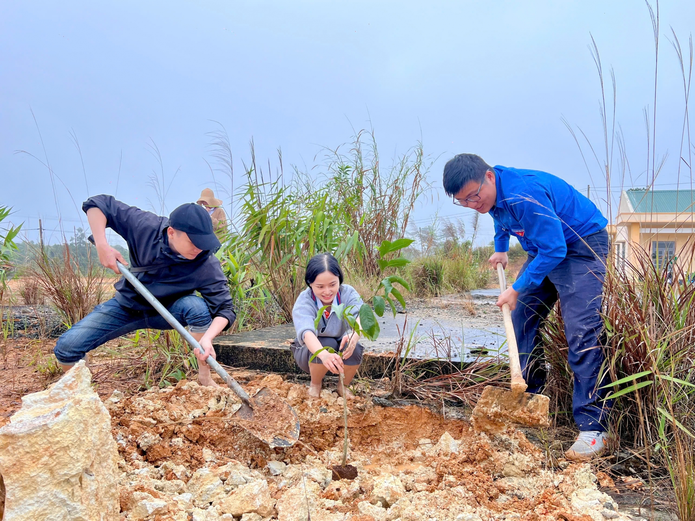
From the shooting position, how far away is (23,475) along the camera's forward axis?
1.07 m

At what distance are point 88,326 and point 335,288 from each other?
138 centimetres

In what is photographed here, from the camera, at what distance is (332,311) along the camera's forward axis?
8.14 ft

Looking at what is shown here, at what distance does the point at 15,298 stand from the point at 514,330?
530 cm

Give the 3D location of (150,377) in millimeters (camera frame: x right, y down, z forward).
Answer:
(-1209, 716, 2828)

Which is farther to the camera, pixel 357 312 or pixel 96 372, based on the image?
pixel 96 372

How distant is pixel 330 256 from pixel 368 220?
329cm

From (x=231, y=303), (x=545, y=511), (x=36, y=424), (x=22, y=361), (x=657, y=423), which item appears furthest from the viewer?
(x=22, y=361)

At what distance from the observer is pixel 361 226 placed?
5434 mm

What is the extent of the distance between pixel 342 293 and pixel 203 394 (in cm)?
89

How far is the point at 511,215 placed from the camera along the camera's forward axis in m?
2.18

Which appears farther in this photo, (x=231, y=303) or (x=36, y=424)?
(x=231, y=303)

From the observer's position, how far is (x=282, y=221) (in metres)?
3.85

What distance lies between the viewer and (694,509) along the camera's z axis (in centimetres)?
127

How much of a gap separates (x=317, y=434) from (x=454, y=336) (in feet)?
4.70

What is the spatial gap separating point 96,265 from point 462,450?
146 inches

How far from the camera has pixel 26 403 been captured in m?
1.18

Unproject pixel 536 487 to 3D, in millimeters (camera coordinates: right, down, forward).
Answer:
(671, 809, 1639)

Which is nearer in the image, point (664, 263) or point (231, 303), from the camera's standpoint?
point (664, 263)

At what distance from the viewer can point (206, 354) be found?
2242mm

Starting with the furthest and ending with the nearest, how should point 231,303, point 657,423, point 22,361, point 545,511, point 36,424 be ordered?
point 22,361 > point 231,303 > point 657,423 > point 545,511 > point 36,424

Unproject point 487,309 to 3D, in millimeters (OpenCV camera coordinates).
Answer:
(1539, 544, 5070)

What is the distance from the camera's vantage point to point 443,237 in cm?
811
